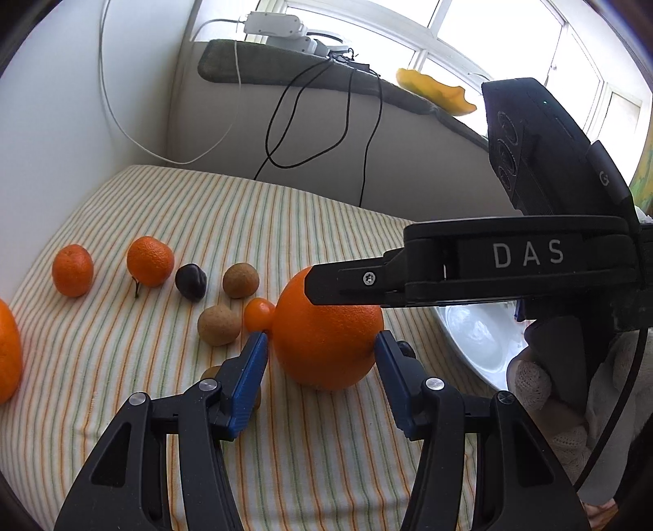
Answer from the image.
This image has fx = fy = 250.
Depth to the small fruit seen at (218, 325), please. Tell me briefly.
Maybe 5.3 in.
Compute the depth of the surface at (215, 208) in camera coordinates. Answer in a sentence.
I'd say 9.3 in.
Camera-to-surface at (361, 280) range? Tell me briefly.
Maybe 3.6 in.
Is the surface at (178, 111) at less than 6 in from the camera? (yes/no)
no
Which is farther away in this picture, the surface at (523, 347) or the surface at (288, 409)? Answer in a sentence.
The surface at (523, 347), it's more distant.
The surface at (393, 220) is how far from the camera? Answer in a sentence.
The camera is 13.5 in from the surface at (393, 220).
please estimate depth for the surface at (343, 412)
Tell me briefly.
Roughly 5.3 in from the viewpoint.
